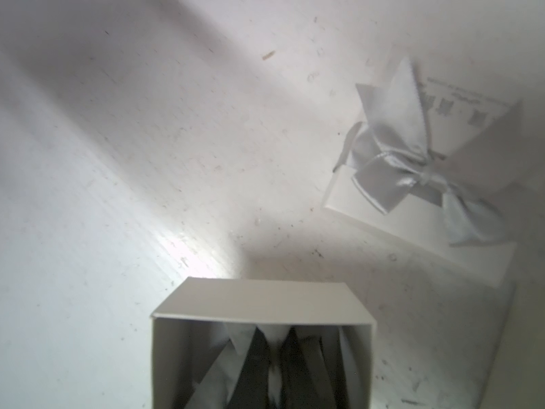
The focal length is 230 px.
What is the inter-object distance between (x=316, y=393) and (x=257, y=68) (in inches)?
5.60

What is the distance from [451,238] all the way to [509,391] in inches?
2.84

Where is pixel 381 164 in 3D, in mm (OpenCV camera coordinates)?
(45, -15, 94)

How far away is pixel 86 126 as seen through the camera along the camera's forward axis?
150 mm

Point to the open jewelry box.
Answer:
(260, 300)

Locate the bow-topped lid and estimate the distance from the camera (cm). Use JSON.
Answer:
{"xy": [349, 198], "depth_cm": 9.9}

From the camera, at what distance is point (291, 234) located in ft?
0.42

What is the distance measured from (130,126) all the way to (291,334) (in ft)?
0.48

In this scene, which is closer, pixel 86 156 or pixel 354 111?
pixel 354 111

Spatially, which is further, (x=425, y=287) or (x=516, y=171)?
(x=425, y=287)

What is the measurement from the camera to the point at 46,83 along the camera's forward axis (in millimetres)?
157

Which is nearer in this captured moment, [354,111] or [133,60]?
[354,111]

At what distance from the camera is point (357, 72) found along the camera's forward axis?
12.5 cm

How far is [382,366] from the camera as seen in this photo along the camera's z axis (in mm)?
118

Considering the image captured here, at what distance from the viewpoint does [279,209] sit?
12.8 cm

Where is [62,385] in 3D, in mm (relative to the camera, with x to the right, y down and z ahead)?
(-133, 107, 147)

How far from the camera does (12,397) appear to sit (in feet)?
0.50

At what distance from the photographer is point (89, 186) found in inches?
5.83

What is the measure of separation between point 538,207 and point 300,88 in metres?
0.13
